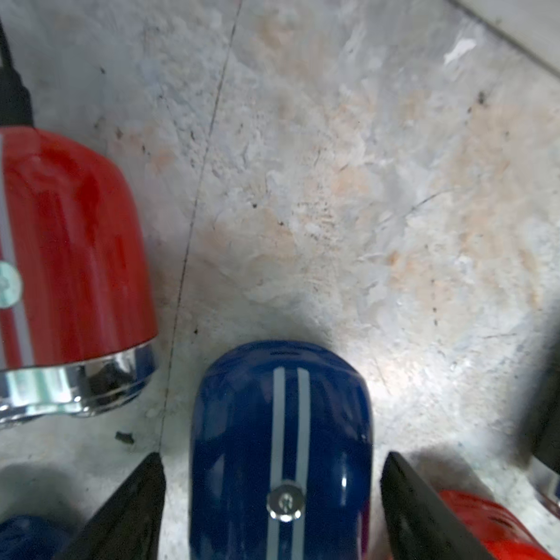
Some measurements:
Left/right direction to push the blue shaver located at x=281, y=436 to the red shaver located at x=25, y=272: left.
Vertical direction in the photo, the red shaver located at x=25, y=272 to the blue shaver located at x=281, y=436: down.
